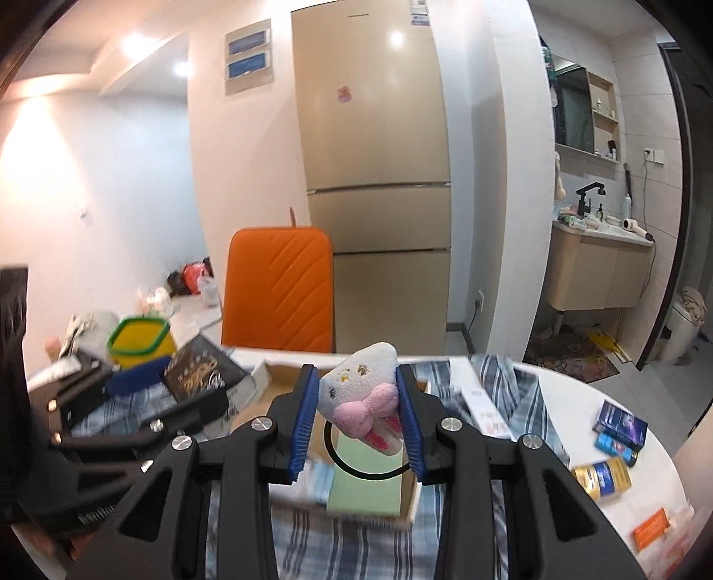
How distant is the spot at pixel (526,319) from the spot at pixel (383,387), in centimeters? Reply in plain English.
=> Close to 130.7 cm.
I want to know how far the spot at pixel (477,145) is from the camera. Answer in centimeters. Reply in plain English.
=> About 112.9 cm from the camera.
What's the length of the vector from the spot at pixel (553,353) to the spot at pixel (448,320), in centimeters? Reply in plain English.
=> Straight line: 73.4 cm.
Which is closer to the camera if you compare the spot at pixel (175,170) and the spot at pixel (553,353)? Reply in plain English.
=> The spot at pixel (553,353).
depth of the spot at pixel (503,246)
Answer in centimeters. Reply in plain English.
=> About 99.6 cm from the camera.
What's the distance from my viewpoint to the spot at pixel (526,319), in centimeters? Reply in plain English.
=> It's roughly 113.3 cm from the lens.
